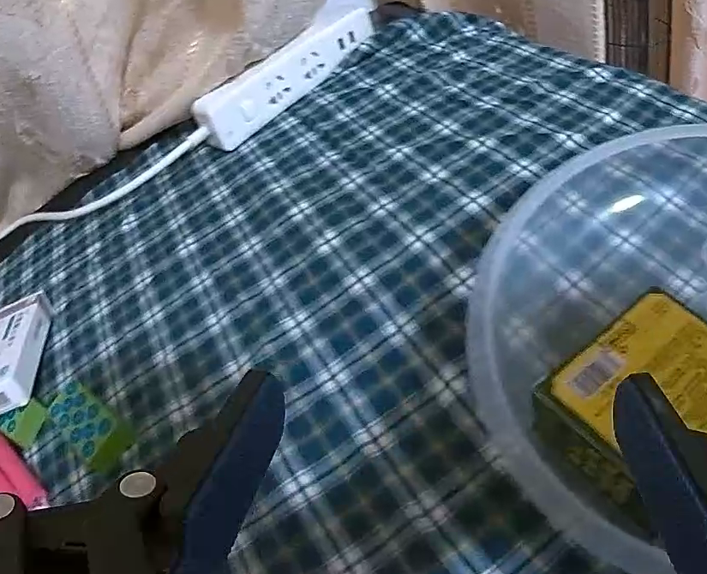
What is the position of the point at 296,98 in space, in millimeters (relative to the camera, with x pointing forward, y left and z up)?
(433, 53, 160)

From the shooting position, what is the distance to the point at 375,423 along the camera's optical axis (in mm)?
217

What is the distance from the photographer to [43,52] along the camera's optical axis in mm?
328

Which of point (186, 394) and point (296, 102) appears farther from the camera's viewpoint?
point (296, 102)

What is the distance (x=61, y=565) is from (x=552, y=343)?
198mm

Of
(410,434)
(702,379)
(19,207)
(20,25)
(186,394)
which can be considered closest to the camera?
(702,379)

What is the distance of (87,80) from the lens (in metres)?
0.372

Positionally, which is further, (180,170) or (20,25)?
(180,170)

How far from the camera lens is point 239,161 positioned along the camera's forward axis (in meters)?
0.395

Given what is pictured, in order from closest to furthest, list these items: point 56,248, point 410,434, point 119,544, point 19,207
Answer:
point 119,544, point 410,434, point 56,248, point 19,207

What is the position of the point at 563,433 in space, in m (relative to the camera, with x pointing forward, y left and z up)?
(0.157, -0.066, -0.049)

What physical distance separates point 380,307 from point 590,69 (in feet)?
0.789

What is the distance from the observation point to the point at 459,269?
25.4 centimetres

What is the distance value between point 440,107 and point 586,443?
0.905ft

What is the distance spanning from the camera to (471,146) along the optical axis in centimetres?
31.4

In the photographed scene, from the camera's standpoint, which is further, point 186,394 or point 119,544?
point 186,394

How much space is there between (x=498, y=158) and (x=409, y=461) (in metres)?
0.186

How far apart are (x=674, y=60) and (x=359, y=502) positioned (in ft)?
2.885

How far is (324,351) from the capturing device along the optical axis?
0.820 ft

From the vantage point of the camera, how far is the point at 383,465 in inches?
8.00

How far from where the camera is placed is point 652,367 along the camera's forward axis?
0.152 meters

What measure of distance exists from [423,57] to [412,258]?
9.47 inches

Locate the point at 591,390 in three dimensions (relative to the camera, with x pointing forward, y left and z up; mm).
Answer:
(153, -74, -34)
